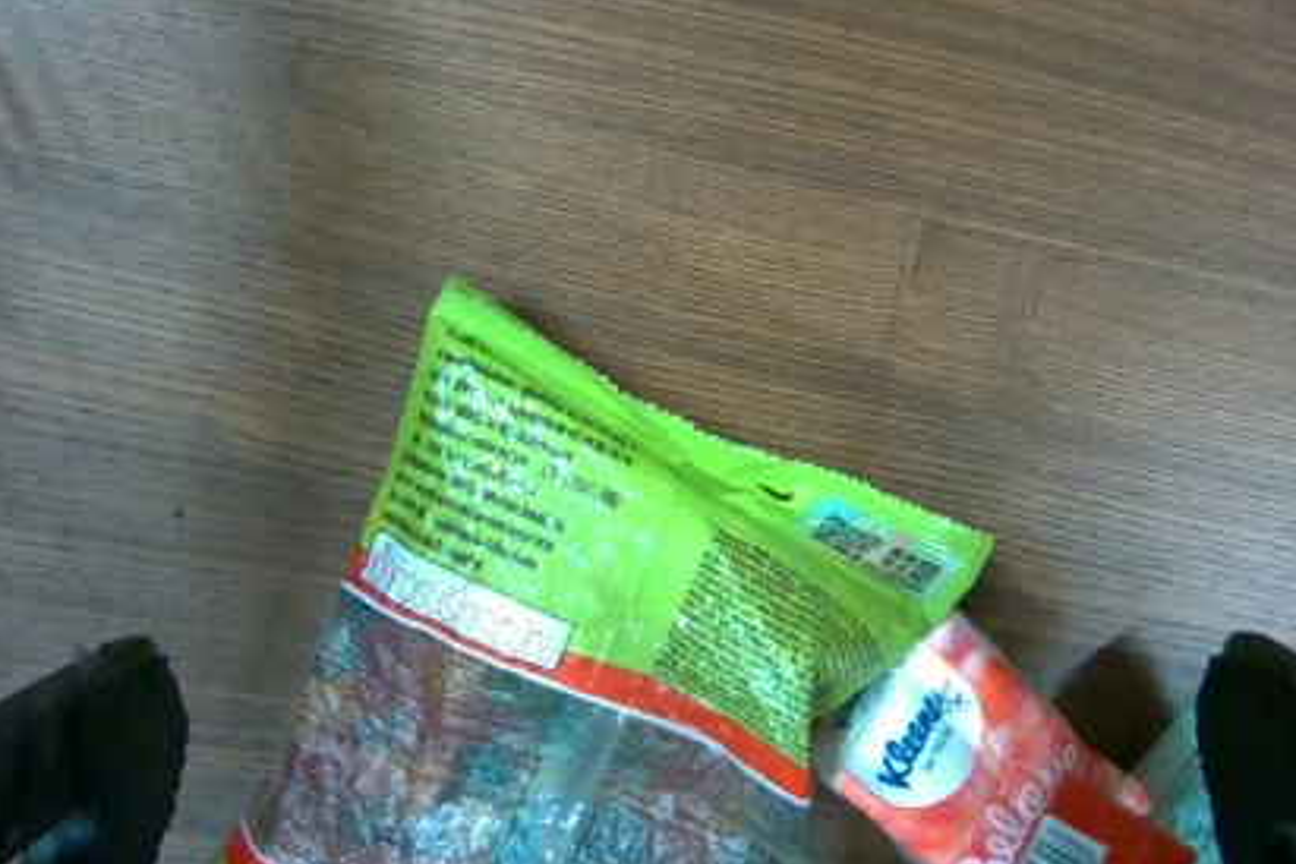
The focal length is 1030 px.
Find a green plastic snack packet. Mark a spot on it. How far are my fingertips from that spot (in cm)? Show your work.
Where the fingertips would meet: at (686, 692), depth ≈ 9.5 cm
Green plastic snack packet: at (635, 591), depth ≈ 22.2 cm
Ahead = object depth - fingertip depth = 22.2 - 9.5 = 12.7 cm
Right of the fingertips ≈ -1.2 cm
Down from the fingertips ≈ 2.3 cm
Straight-line distance = sqrt(ahead^2 + right^2 + down^2) = sqrt(12.7^2 + (-1.2)^2 + 2.3^2) = 13.0 cm
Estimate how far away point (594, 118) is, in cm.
26.3
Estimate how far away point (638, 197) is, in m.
0.265
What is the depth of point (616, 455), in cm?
22.4
